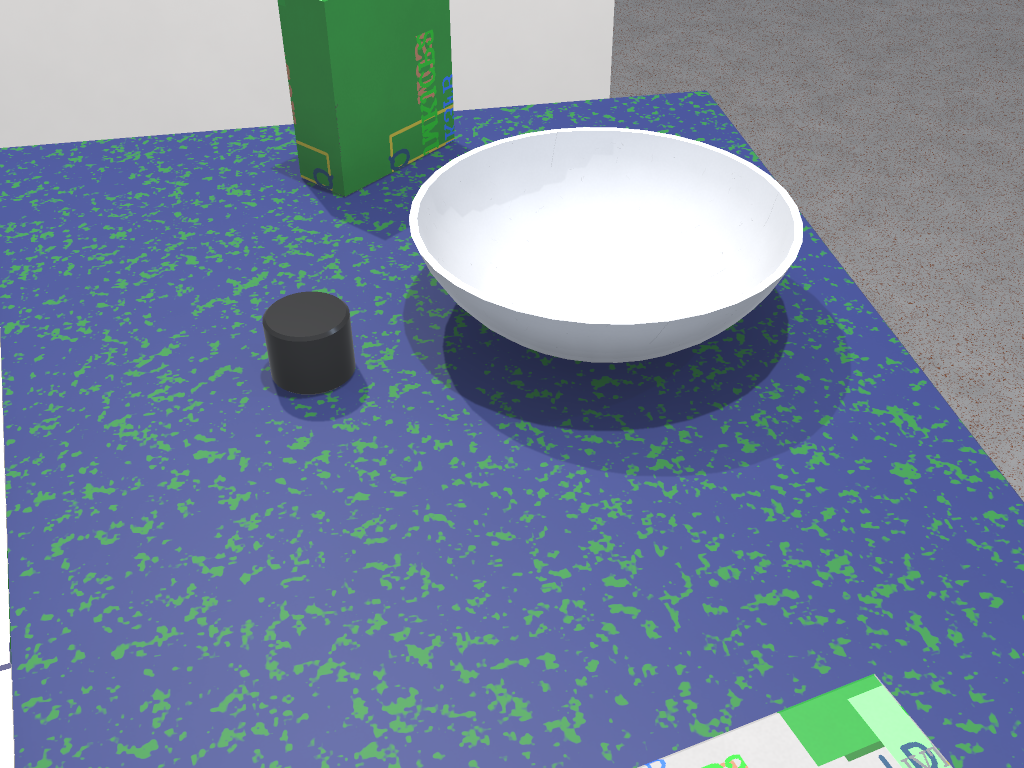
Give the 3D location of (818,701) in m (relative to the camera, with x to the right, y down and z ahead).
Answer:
(0.059, 0.061, 0.219)

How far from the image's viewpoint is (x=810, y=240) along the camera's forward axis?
482mm

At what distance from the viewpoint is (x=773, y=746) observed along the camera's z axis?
21.2 cm

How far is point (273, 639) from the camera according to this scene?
0.315 m

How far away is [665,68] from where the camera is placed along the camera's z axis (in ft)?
7.481

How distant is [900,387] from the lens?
40.3 cm

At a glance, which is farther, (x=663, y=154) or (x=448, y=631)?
(x=663, y=154)

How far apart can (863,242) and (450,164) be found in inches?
56.05

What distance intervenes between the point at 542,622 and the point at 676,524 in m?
0.057

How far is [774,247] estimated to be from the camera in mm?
420

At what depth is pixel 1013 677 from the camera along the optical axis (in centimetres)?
30.4

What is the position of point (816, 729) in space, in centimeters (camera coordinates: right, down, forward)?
(5.7, 6.5, 21.4)

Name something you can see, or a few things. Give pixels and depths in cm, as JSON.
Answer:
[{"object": "cylinder", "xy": [309, 342], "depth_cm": 38.6}]

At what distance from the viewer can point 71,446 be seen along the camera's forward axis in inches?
14.95

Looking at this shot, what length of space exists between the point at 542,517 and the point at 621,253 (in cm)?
15.2

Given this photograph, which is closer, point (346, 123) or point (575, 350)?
point (575, 350)

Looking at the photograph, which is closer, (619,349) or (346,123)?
(619,349)

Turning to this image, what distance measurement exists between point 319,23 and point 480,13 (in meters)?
0.353
